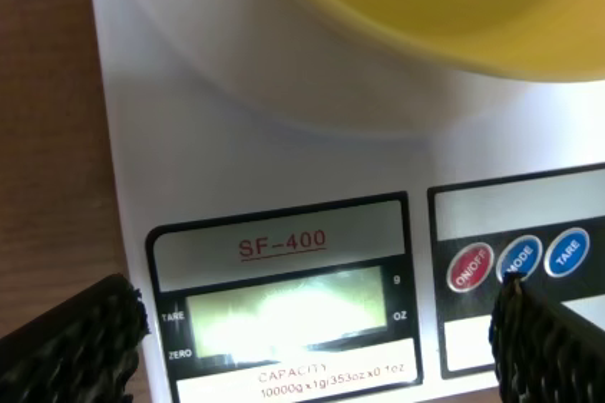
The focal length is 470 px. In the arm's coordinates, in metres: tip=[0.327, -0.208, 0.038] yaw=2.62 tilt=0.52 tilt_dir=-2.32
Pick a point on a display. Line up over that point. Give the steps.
Display: at (258, 323)
Going straight down, the gripper lands at: (305, 279)
Gap right in the picture: about -0.011 m
Gap up in the picture: about -0.012 m
Picture right, in the arm's axes = (cos(yaw), sin(yaw)) = (cos(2.62), sin(2.62)) = (-0.867, 0.498)
Picture up, in the arm's axes = (-sin(yaw), cos(yaw)) = (-0.498, -0.867)
Move = gap right * picture right + gap up * picture up = -0.011 * (-0.867, 0.498) + (-0.012) * (-0.498, -0.867) = (0.016, 0.005) m
New position = tip + move = (0.327, -0.208) + (0.016, 0.005) = (0.343, -0.203) m
Distance to move = sqrt(0.016^2 + 0.005^2) = 0.017 m
Already lined up (within 0.02 m)? 0.017 < 0.02, so yes
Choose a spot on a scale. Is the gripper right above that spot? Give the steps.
Scale: at (349, 178)
Going straight down, the gripper lands at: (305, 279)
Gap right in the picture: about 0.011 m
Gap up in the picture: about 0.026 m
Picture right, in the arm's axes = (cos(yaw), sin(yaw)) = (cos(2.62), sin(2.62)) = (-0.867, 0.498)
Picture up, in the arm's axes = (-sin(yaw), cos(yaw)) = (-0.498, -0.867)
Move = gap right * picture right + gap up * picture up = 0.011 * (-0.867, 0.498) + 0.026 * (-0.498, -0.867) = (-0.022, -0.017) m
New position = tip + move = (0.327, -0.208) + (-0.022, -0.017) = (0.305, -0.225) m
Distance to move = sqrt((-0.022)^2 + (-0.017)^2) = 0.028 m
Lined up (within 0.02 m)? 0.028 >= 0.02, so no
